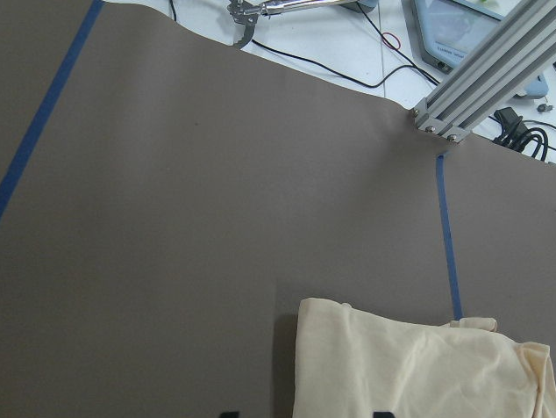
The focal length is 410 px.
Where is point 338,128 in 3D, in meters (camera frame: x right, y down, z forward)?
(0.066, -0.088, 0.446)

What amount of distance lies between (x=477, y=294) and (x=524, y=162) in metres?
0.24

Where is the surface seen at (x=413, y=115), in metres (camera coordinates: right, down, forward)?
(0.163, -0.112, 0.491)

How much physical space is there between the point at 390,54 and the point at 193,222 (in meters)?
0.56

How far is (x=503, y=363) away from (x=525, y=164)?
28.8cm

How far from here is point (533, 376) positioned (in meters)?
0.38

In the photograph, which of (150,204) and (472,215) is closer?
(150,204)

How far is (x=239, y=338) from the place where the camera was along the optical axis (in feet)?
1.00

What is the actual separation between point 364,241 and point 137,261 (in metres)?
0.21

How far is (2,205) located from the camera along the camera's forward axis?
0.943 feet

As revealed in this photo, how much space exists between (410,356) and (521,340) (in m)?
0.14

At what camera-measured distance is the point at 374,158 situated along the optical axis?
44.4 cm

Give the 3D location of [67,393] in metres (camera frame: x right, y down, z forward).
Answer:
(-0.131, 0.115, 0.252)

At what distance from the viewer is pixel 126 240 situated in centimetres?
30.8

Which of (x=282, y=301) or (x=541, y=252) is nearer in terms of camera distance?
(x=282, y=301)

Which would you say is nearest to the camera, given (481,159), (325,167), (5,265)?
(5,265)

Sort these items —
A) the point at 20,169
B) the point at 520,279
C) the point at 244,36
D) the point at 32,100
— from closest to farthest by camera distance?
the point at 20,169 → the point at 32,100 → the point at 520,279 → the point at 244,36

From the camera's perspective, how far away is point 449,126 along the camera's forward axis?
47.8 cm

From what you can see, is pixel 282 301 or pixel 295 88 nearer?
pixel 282 301

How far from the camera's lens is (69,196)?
30.7 centimetres

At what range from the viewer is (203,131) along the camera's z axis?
379mm

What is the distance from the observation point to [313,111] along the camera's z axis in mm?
443

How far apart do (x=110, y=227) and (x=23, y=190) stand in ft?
0.22
